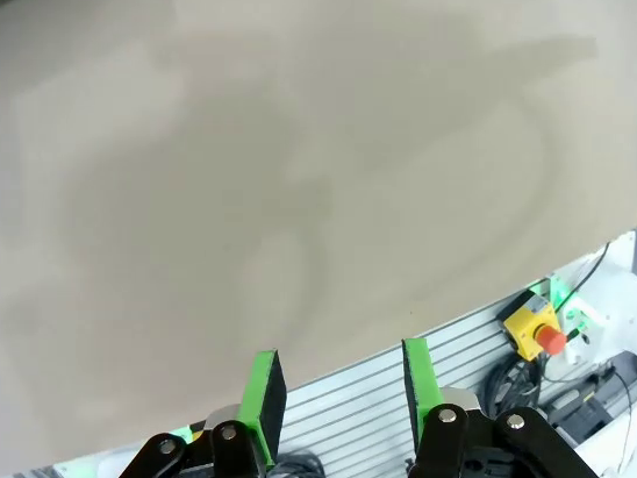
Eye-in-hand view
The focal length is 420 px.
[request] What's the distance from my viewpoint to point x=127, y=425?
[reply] 344 millimeters.
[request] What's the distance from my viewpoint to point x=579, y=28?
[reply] 332 millimeters.
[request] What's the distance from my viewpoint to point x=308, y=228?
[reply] 329 millimeters.
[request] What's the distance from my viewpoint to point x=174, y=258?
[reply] 307 millimeters.
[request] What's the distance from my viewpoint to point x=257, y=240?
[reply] 321 millimeters.
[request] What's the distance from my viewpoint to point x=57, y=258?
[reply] 280 millimeters.
